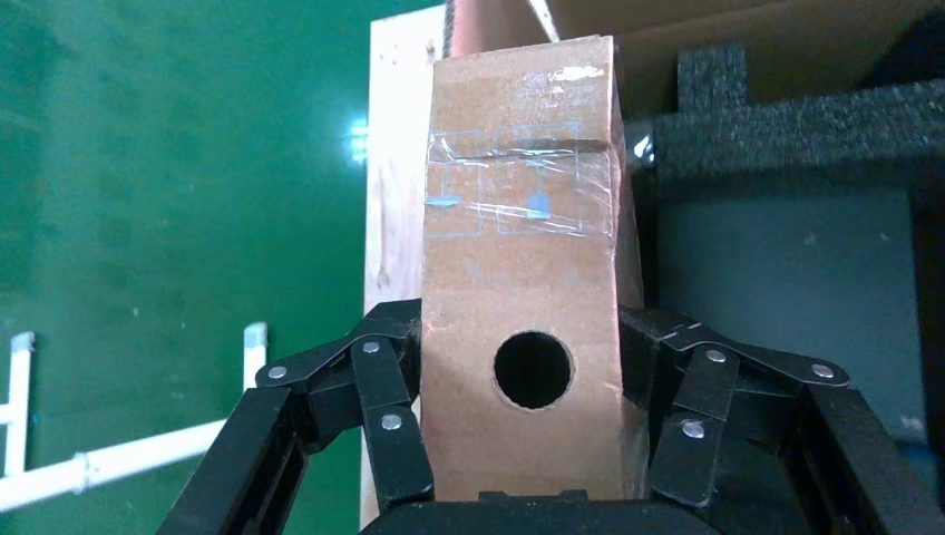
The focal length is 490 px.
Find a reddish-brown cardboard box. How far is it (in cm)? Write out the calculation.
Position in the image: (536, 245)
Opposite edges: (424, 268), (614, 268)
Span in the image = 614 - 424 = 190 px
Real span ≈ 5.2 cm
Distance from the camera = focal length · real span / span in the image = 490 · 5.2 / 190 = 13.4 cm
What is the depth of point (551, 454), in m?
0.123
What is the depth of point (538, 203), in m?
0.134
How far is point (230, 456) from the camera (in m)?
0.090
